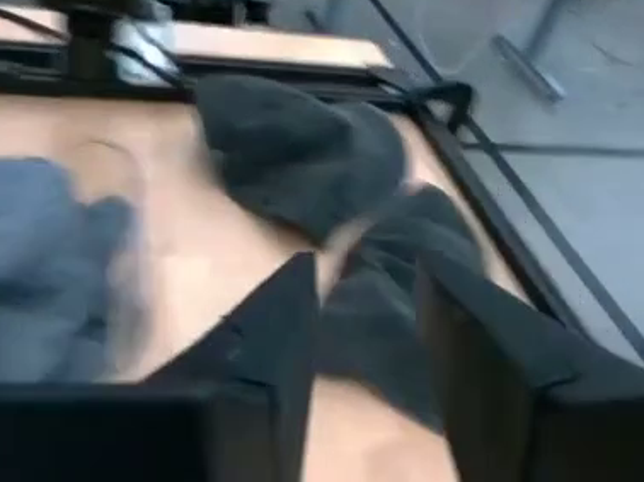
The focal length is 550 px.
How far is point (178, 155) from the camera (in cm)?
51.1
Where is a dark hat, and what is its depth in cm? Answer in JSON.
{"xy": [309, 155], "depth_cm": 48.6}
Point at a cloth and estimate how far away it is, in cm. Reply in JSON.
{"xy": [372, 353], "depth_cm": 35.9}
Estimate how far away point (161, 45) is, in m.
0.59
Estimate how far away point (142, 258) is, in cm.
41.2
